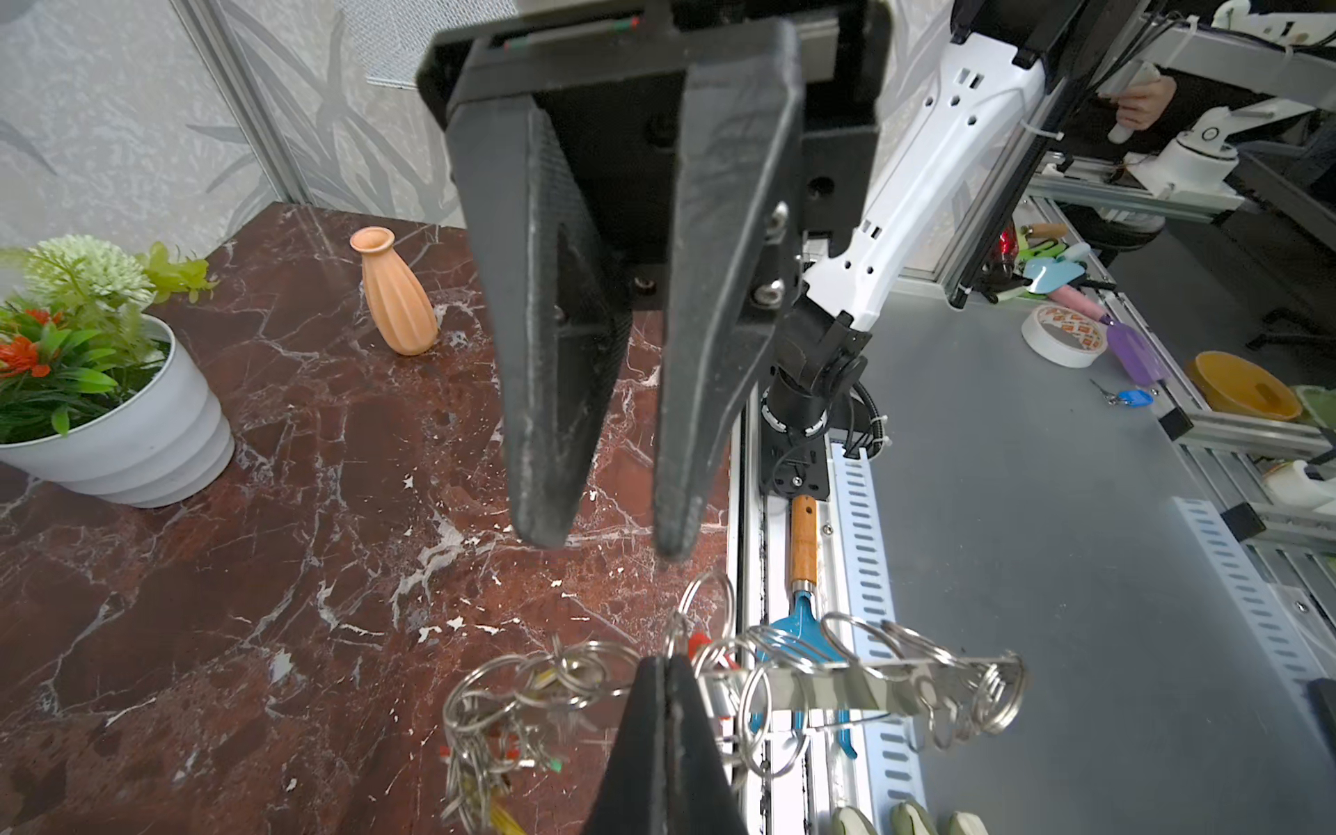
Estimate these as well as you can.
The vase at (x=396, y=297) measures 5.4 centimeters across.
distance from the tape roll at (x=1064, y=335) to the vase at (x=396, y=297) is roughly 81.8 centimeters
